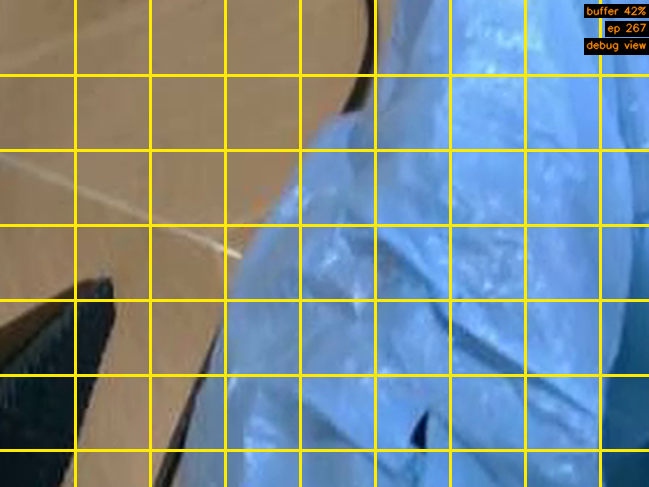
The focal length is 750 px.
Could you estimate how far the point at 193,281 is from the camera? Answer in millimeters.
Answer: Its depth is about 361 millimetres.
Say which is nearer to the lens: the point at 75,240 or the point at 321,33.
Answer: It's the point at 75,240.
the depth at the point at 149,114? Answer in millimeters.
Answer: That's 405 millimetres.
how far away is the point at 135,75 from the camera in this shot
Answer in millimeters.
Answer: Roughly 417 millimetres.
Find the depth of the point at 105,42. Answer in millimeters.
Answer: 428 millimetres from the camera.
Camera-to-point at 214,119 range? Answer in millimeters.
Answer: I'd estimate 404 millimetres.
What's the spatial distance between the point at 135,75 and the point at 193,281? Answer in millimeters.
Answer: ~107 millimetres
